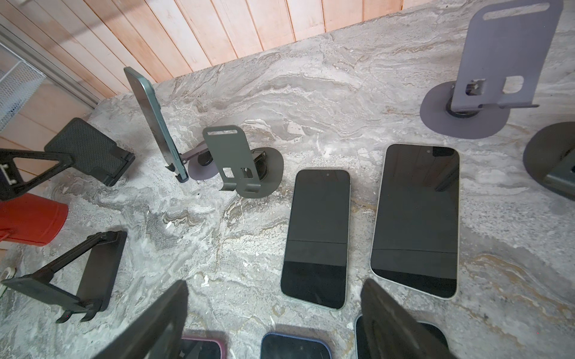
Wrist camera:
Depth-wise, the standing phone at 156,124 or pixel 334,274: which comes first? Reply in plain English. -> Pixel 334,274, I think.
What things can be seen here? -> There are several phones, some grey and black folding stands, a red object, a marbled surface and a wooden panel wall.
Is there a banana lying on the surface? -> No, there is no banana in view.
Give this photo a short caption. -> Phones and stands on a marbled surface
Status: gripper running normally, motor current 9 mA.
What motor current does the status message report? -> The status message reports a motor current of 9 mA.
